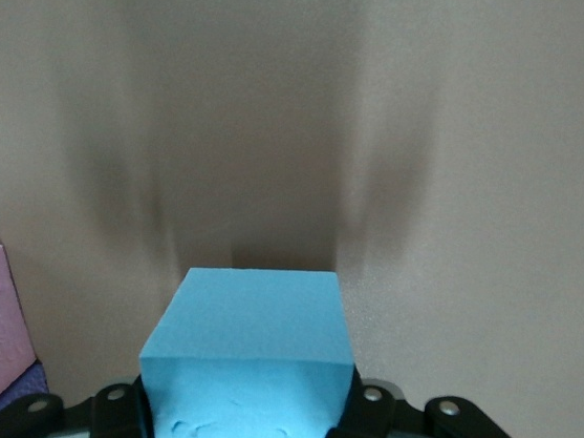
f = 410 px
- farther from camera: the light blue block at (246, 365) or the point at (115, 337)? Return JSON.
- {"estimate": "point at (115, 337)"}
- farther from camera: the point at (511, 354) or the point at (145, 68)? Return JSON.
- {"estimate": "point at (511, 354)"}
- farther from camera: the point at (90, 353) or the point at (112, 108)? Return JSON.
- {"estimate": "point at (90, 353)"}
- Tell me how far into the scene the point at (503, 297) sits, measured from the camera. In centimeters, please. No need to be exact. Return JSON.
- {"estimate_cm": 17}
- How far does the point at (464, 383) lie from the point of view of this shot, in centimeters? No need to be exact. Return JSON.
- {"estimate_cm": 19}
